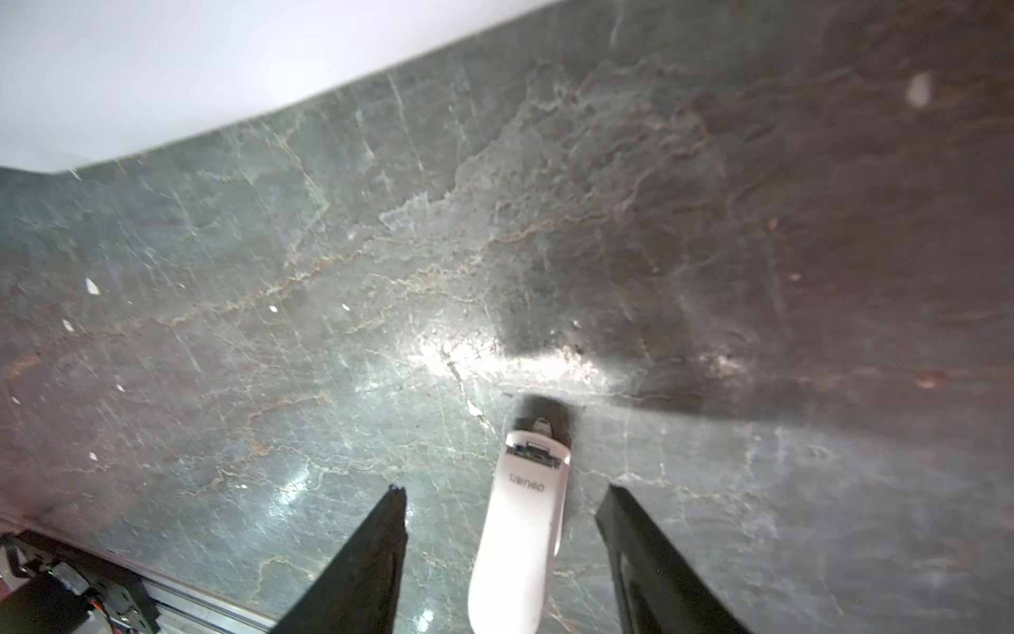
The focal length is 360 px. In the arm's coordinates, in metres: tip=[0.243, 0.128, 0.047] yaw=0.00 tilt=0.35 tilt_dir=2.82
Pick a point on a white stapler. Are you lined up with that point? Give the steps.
White stapler: at (521, 542)
Where the gripper would land: (532, 438)
Offset right in the image ~ 0.003 m
Offset up in the image ~ -0.023 m
Image right, in the arm's axes = (cos(yaw), sin(yaw)) = (cos(0.00), sin(0.00)) = (1.000, 0.000)
Image up, in the arm's axes = (-sin(yaw), cos(yaw)) = (0.000, 1.000)
Move = offset right * image right + offset up * image up = 0.003 * (1.000, 0.000) + (-0.023) * (0.000, 1.000) = (0.003, -0.023) m
Target = tip + move = (0.243, 0.128) + (0.003, -0.023) = (0.246, 0.105) m
Distance to move = sqrt(0.003**2 + (-0.023)**2) = 0.023 m
Lined up (within 0.02 m)? 0.023 >= 0.02, so no
